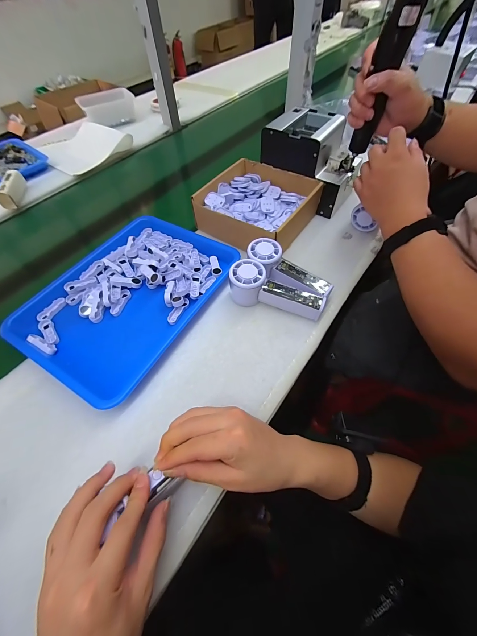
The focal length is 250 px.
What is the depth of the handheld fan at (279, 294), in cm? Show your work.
Endpoints: (229, 271), (318, 319)
True size ≈ 16.4 cm
Size in pixels = √((318 - 229)² + (319 - 271)²) = 101 px
Distance from the camera = focal length × true size / size in pixels = 250 × 16.4 / 101 = 40.6 cm
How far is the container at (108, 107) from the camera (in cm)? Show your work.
Endpoints: (80, 108), (134, 95)
True size ≈ 18.3 cm
Size in pixels = √((134 - 80)² + (108 - 95)²) = 56 px
Distance from the camera = focal length × true size / size in pixels = 250 × 18.3 / 56 = 81.7 cm
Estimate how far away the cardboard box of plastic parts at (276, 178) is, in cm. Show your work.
Endpoints: (191, 201), (319, 201)
True size ≈ 26.6 cm
Size in pixels = 319 - 191 = 128 px
Distance from the camera = focal length × true size / size in pixels = 250 × 26.6 / 128 = 52.0 cm
